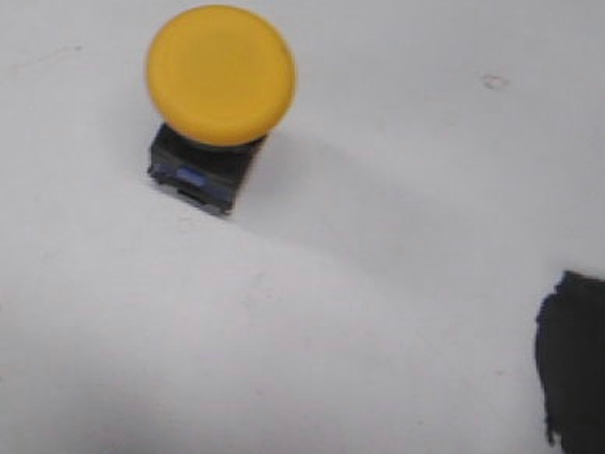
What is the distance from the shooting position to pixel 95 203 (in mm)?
248

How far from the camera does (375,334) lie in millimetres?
252

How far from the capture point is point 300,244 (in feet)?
0.839

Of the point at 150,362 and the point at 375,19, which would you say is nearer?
the point at 150,362

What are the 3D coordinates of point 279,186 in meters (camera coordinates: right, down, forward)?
(-0.008, -0.014, 0.259)

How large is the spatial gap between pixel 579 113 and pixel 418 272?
8.8cm

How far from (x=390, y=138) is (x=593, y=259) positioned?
3.17 inches

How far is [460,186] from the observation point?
26.9cm

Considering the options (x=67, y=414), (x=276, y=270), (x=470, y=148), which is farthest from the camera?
(x=470, y=148)

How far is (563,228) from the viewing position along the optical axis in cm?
27.1

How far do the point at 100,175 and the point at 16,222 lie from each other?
3.0 centimetres

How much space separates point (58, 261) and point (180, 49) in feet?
0.301

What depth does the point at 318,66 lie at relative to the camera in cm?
27.2

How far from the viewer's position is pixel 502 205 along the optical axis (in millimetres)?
270

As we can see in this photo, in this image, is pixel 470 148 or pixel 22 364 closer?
pixel 22 364

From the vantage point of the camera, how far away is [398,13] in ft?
0.924

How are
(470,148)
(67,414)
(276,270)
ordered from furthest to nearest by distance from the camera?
(470,148) → (276,270) → (67,414)

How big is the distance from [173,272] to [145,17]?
92 millimetres

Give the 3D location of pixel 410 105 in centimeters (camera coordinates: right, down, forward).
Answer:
(3.9, -4.4, 27.4)

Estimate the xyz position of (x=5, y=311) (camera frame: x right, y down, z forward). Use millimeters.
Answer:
(-91, 26, 236)

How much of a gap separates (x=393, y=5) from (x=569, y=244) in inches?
4.19

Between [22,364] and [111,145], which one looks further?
[111,145]

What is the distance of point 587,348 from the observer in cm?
9.5
